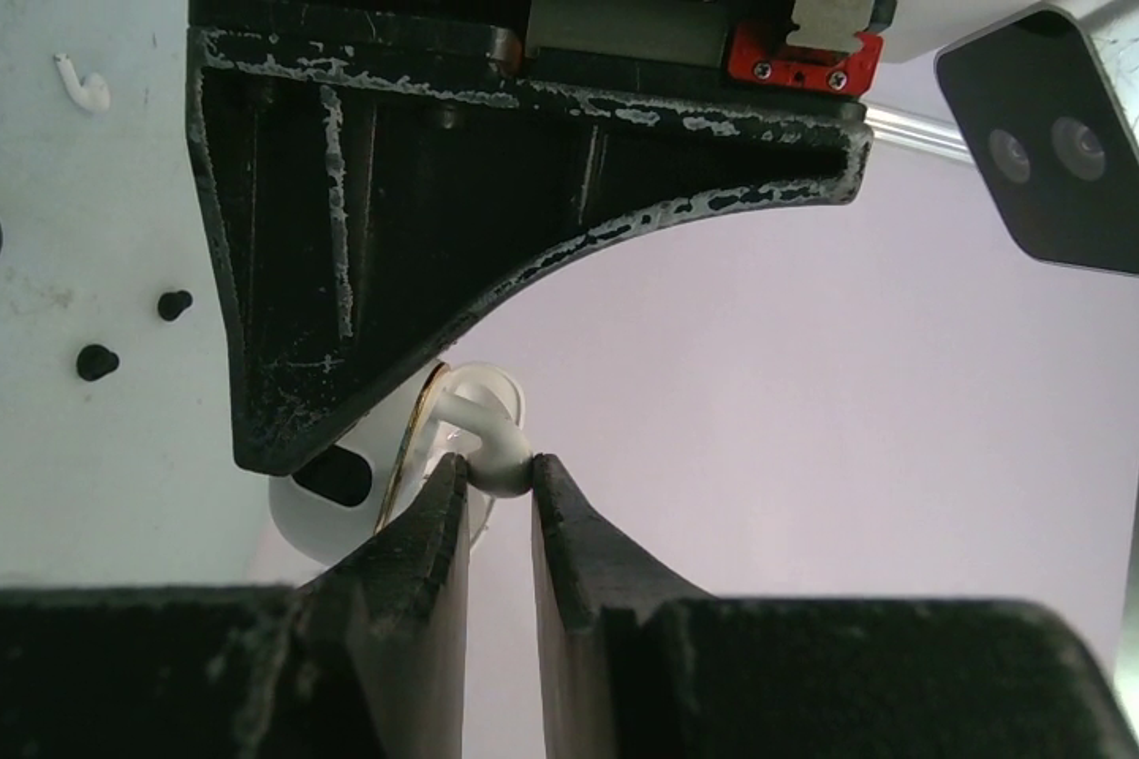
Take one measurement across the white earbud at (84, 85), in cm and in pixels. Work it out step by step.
True size ≈ 3.6 cm
Edges: (54, 55), (107, 108)
Size in the image = √((107 − 54)² + (108 − 55)²) = 75 px
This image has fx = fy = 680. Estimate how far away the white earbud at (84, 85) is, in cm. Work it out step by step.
Depth = focal length × true size / size in the image = 680 × 3.6 / 75 = 32.6 cm
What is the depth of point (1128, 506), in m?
0.762
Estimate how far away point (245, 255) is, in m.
0.123
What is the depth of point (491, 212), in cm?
11.1
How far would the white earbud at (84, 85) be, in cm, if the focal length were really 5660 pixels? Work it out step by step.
Depth = focal length × true size / size in the image = 5660 × 3.6 / 75 = 271.7 cm
